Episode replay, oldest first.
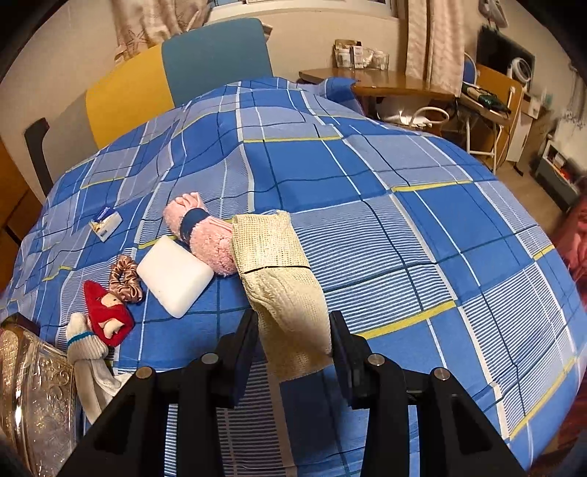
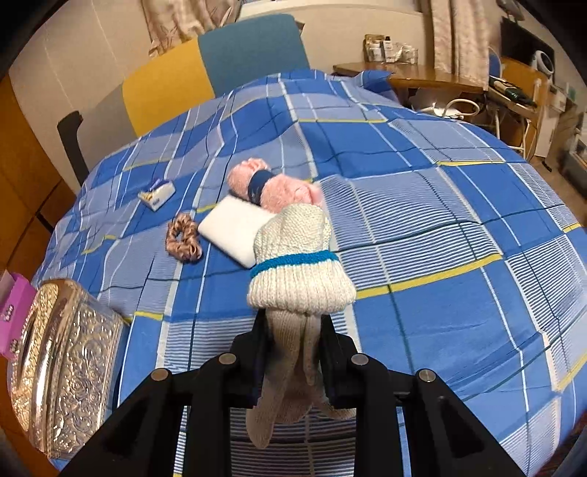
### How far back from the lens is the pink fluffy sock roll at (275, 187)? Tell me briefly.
Looks like 0.212 meters.

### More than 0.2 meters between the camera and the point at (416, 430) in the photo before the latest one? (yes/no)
No.

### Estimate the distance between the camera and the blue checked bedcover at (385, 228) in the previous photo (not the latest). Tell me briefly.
That's 0.221 meters.

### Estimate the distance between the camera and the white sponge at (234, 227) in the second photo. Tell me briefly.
I'd estimate 0.221 meters.

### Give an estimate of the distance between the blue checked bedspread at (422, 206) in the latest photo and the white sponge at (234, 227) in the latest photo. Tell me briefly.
approx 0.198 meters

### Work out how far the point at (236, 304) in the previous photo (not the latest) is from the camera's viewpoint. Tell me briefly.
0.194 meters, roughly.

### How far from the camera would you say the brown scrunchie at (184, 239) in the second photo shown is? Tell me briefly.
It's 0.238 meters away.

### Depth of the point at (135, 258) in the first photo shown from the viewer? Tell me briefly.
Roughly 0.244 meters.

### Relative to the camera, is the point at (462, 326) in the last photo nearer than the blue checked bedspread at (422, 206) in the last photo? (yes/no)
Yes.

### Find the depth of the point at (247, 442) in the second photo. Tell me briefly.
Its depth is about 0.115 meters.

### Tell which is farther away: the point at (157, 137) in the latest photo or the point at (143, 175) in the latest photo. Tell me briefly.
the point at (157, 137) in the latest photo

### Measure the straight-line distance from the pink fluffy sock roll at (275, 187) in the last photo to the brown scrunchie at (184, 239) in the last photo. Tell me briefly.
Estimated: 0.120 meters.

